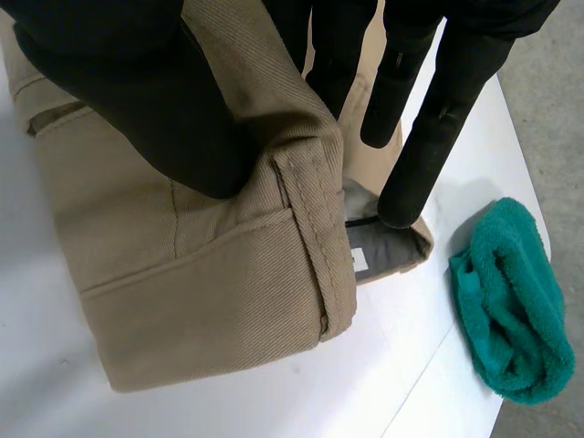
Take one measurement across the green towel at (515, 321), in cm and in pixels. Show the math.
Actual span ≈ 17.7 cm
Edge pixels: (480, 218), (542, 401)
Span in pixels = √((542 − 480)² + (401 − 218)²) = 193 px
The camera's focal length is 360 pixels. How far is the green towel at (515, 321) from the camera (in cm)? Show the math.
Distance from the camera = focal length × actual span ÷ span in pixels = 360 × 17.7 ÷ 193 = 33.0 cm
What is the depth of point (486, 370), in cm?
34.8
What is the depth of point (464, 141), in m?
0.46
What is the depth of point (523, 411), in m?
0.84
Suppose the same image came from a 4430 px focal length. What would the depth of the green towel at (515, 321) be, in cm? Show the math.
Distance from the camera = focal length × actual span ÷ span in pixels = 4430 × 17.7 ÷ 193 = 406.3 cm
